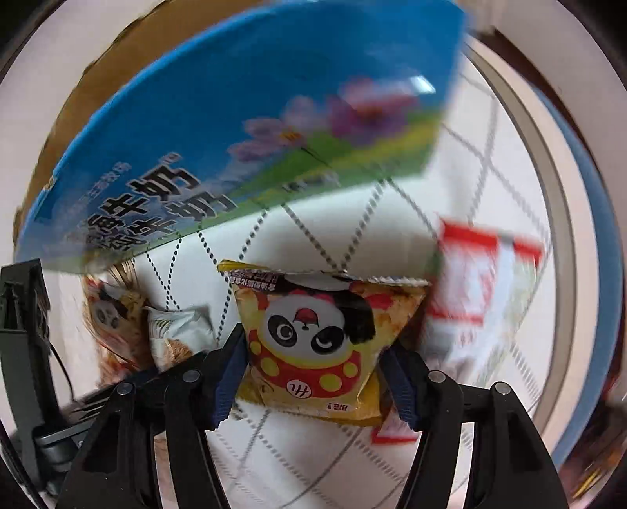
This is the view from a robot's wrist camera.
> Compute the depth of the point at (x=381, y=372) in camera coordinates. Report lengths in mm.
93
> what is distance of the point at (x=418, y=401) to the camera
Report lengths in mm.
63
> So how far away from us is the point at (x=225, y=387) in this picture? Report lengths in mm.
72
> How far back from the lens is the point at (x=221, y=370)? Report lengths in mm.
74
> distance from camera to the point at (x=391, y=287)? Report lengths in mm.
85
